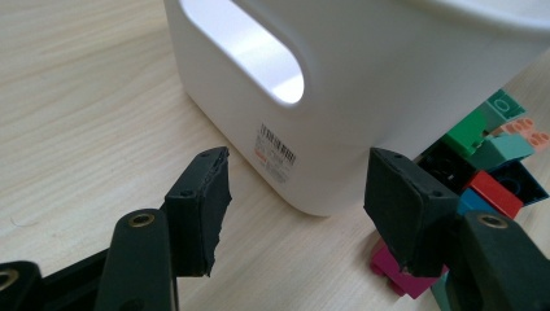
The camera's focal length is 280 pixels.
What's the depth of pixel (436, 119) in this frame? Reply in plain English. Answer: It's 9.7 cm away.
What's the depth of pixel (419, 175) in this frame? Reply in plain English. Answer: It's 8.0 cm away.
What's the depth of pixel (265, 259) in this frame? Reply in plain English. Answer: It's 16.8 cm away.
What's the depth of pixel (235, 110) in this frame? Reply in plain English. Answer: It's 16.1 cm away.
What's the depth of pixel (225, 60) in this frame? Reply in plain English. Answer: It's 13.4 cm away.
